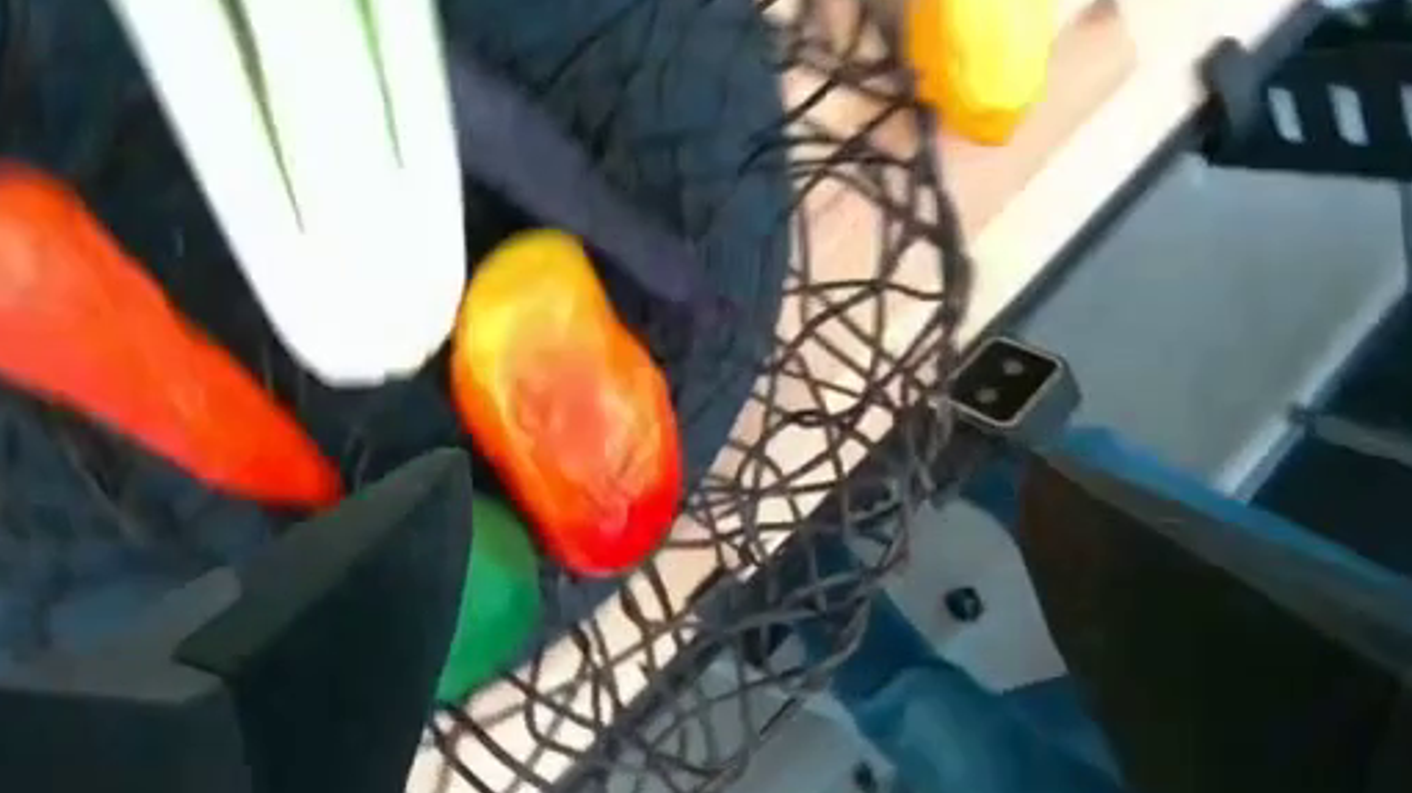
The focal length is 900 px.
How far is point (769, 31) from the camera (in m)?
0.27
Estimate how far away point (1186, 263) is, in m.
1.78
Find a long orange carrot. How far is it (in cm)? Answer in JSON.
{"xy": [15, 283], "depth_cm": 19.0}
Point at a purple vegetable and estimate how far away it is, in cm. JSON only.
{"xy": [523, 156], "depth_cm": 26.6}
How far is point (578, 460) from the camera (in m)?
0.28
